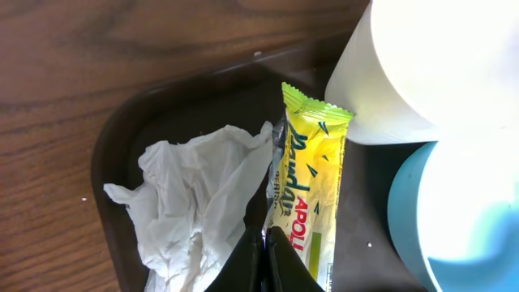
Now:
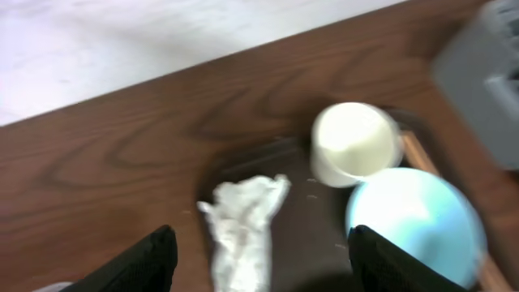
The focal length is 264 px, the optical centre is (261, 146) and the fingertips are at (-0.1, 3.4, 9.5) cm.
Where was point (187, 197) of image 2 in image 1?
[83, 171]
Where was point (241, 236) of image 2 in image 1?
[192, 250]
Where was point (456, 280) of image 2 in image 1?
out of view
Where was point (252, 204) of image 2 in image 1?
[212, 184]
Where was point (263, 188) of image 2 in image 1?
[235, 150]
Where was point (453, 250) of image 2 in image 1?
out of view
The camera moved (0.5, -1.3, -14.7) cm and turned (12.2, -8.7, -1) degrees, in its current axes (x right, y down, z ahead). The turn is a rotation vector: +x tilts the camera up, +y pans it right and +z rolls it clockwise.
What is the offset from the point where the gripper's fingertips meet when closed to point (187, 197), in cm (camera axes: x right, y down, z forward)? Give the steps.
Same point in image 1: (83, 171)
Lens distortion: small
With the camera's turn undone = (83, 171) rotated by (-12.2, 8.7, 1) degrees = (130, 222)
Disparity in x = 130 - 187 = -57 px
Pixels from centre = 130 - 261 = -131 px
Depth = (focal length * move right - pixels from centre * move ahead) / disparity = (264 * 0.5 - (-131) * (-14.7)) / (-57) = (132 - 1925.7) / (-57) = -1793.7 / (-57) = 31.5 cm
Right of the camera = (x - centre x) * depth / focal length = (187 - 261) * 31.5 / 264 = -8.8 cm
Down from the camera = (y - centre y) * depth / focal length = (197 - 146) * 31.5 / 264 = 6.1 cm
Offset = (right, down, depth) - fingertips = (-8.8, 6.1, 31.5) - (-0.1, 3.4, 9.5) = (-8.7, 2.7, 22.0) cm
Between the fingers? no
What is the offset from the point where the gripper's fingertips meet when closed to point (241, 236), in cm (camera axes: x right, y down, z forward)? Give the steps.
Same point in image 1: (192, 250)
Lens distortion: small
With the camera's turn undone = (192, 250) rotated by (-12.2, 8.7, 1) degrees = (226, 317)
Disparity in y = 317 - 236 = 81 px
Pixels from centre = 317 - 146 = 171 px
Depth = (focal length * move down - pixels from centre * move ahead) / disparity = (264 * (-1.3) - 171 * (-14.7)) / 81 = (-343.2 - (-2513.7)) / 81 = 2170.5 / 81 = 26.8 cm
Right of the camera = (x - centre x) * depth / focal length = (241 - 261) * 26.8 / 264 = -2.0 cm
Down from the camera = (y - centre y) * depth / focal length = (236 - 146) * 26.8 / 264 = 9.1 cm
Offset = (right, down, depth) - fingertips = (-2.0, 9.1, 26.8) - (-0.1, 3.4, 9.5) = (-1.9, 5.7, 17.3) cm
Between the fingers? no
